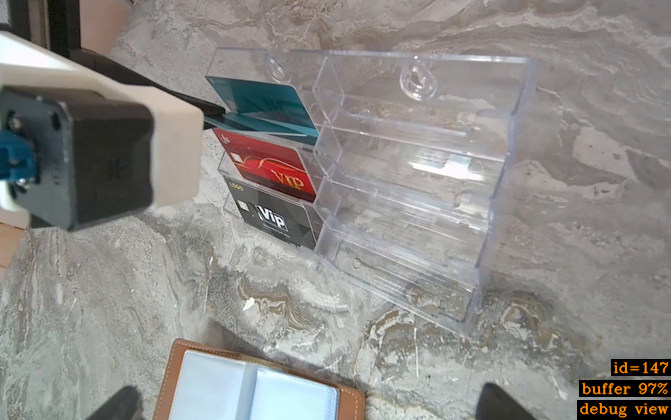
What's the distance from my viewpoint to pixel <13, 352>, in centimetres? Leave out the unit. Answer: 41.2
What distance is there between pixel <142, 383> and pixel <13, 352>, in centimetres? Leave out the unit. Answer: 26.8
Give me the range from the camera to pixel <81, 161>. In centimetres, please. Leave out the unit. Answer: 7.9
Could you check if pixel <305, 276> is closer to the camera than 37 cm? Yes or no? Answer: yes
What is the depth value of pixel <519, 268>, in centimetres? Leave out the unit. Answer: 20.6
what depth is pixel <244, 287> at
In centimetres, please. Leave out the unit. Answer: 28.6
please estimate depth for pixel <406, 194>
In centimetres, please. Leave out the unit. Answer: 24.9
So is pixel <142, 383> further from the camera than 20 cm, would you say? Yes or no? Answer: yes
